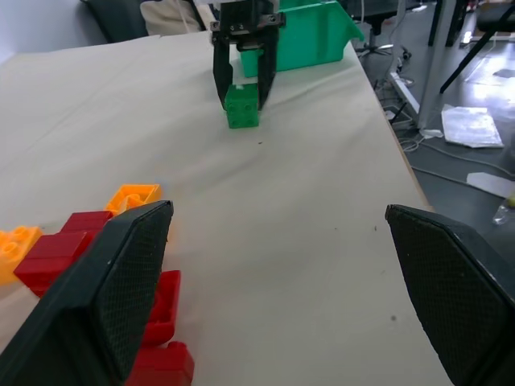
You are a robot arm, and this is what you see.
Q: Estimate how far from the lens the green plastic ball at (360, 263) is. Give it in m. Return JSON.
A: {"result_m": null}
